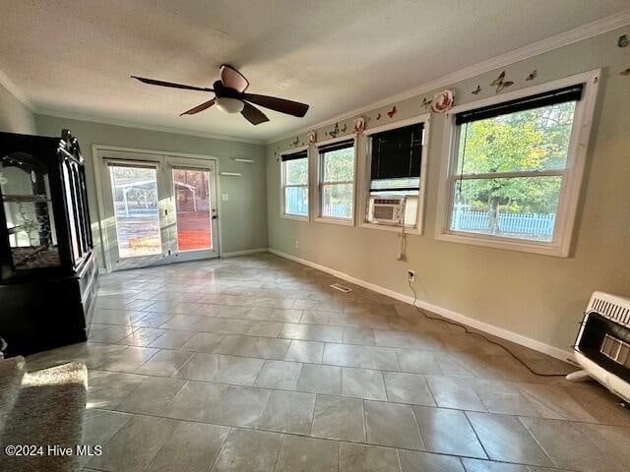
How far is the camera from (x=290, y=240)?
5.26m

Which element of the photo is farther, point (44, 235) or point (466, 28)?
point (44, 235)

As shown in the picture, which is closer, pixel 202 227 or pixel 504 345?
pixel 504 345

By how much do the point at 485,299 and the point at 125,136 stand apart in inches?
218

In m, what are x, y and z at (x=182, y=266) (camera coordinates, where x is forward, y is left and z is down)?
(4.71, 2.43, 0.57)

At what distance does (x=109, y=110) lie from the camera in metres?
3.61

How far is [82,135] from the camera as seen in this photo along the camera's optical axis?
3.89 metres

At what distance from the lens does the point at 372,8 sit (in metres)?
1.62

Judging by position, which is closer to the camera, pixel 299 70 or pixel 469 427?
pixel 469 427

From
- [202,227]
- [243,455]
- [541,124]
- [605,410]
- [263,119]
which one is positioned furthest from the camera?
[202,227]

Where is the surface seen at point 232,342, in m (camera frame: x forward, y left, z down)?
(2.28, 0.73, 0.95)

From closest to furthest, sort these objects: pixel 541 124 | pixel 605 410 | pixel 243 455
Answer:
pixel 243 455
pixel 605 410
pixel 541 124

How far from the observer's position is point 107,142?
4074 mm

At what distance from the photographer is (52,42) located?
1.98 meters

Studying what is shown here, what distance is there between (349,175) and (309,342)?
2497 millimetres

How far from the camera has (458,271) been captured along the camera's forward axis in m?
2.69

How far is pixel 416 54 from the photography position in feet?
7.10

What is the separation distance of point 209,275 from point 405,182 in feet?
10.8

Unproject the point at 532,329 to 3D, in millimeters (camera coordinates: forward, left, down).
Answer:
(2236, -1892, 820)

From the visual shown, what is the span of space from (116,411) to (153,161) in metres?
4.09

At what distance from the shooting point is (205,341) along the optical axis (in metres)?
2.29

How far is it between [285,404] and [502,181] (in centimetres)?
259

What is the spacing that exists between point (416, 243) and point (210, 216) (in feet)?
13.2
